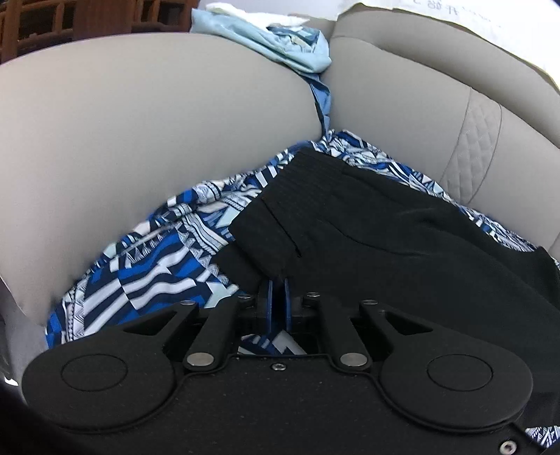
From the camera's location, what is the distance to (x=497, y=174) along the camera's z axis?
35.2cm

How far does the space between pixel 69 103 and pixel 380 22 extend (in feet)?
1.797

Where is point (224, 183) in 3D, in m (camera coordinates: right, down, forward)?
(-0.051, -0.036, 0.241)

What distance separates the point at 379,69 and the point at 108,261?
20.34 inches

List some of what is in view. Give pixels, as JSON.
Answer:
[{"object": "black pants", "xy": [367, 223]}]

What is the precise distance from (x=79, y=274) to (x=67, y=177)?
6.7 cm

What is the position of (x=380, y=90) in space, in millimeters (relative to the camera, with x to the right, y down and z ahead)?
(189, -244, 420)

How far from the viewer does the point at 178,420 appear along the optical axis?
38 millimetres

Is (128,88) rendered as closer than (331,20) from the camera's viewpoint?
Yes

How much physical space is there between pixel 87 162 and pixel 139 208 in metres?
0.055

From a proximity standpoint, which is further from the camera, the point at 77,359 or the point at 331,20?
the point at 331,20

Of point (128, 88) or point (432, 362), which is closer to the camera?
point (432, 362)

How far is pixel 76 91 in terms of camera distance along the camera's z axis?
143mm

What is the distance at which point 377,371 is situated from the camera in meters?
0.056

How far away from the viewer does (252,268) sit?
167 mm

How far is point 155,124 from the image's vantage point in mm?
193

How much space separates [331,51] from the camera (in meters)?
0.456

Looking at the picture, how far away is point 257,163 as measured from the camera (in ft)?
1.005
